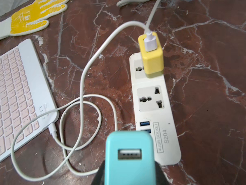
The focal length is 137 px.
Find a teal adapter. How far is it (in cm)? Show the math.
Position in the image: (129, 155)
Edges: (104, 170), (155, 170)
Apparent size = 155 - 104 = 51 px
Actual size: about 2.5 cm
Depth = focal length * actual size / apparent size = 137 * 2.5 / 51 = 6.7 cm
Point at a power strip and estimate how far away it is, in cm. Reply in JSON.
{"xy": [151, 100], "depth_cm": 19.1}
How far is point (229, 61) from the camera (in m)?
0.23
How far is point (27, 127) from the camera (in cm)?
23.9
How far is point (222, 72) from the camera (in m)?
0.22
